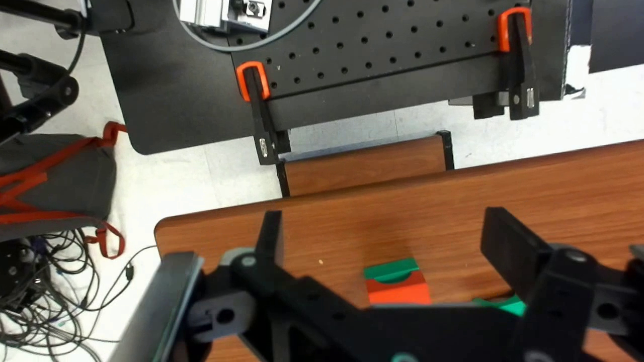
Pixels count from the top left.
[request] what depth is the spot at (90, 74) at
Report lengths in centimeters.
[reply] ~116.9 cm
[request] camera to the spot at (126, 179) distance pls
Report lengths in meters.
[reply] ~1.297 m
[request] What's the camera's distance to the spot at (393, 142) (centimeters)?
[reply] ~118.1 cm
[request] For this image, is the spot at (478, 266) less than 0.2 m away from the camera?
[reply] no
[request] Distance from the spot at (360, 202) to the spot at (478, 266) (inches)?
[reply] ~6.3 in
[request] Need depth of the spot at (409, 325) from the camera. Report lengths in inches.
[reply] ~3.4 in
